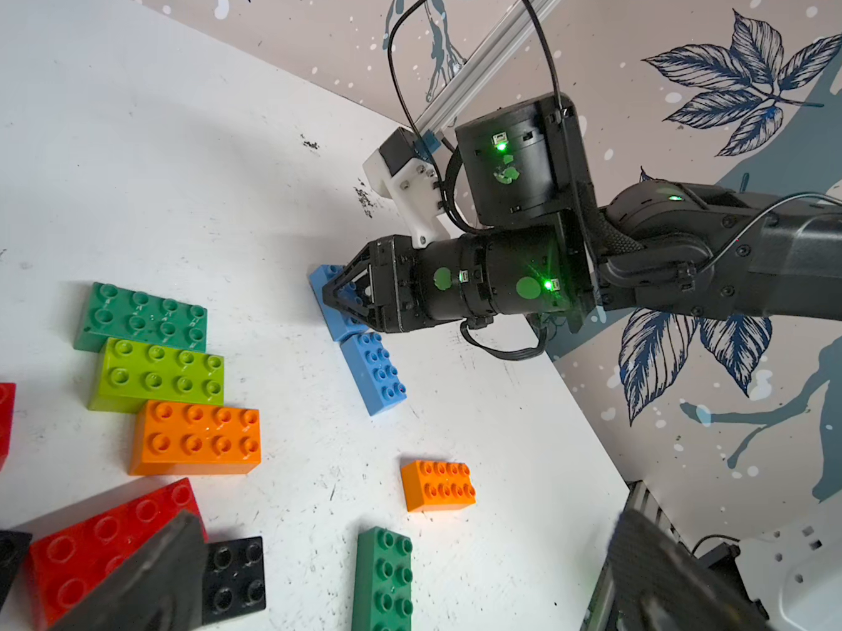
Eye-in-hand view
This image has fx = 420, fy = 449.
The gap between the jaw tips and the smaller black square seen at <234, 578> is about 6.4 in.
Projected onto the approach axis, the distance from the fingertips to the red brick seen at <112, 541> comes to 2.1 in.
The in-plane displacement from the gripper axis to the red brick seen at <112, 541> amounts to 5.0 in left and 3.3 in down.
